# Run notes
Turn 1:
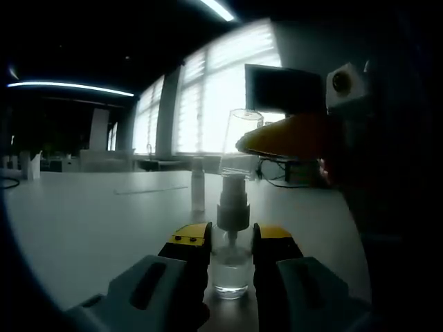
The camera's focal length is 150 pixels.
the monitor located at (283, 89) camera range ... 0.87m
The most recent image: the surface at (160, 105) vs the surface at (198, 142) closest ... The surface at (198, 142)
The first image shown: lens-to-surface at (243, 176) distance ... 0.09m
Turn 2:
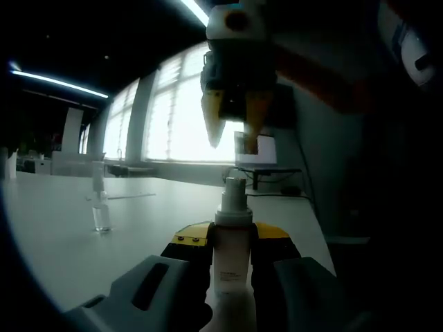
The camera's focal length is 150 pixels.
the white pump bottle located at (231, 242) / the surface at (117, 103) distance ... 4.62m
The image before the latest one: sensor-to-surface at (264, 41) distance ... 1.31m
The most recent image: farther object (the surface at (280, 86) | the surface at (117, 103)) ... The surface at (117, 103)
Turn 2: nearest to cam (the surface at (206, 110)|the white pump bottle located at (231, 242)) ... The white pump bottle located at (231, 242)
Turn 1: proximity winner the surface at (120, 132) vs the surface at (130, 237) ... The surface at (130, 237)
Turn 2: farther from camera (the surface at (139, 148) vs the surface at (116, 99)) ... The surface at (116, 99)
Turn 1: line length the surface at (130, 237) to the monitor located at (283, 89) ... 1.07m
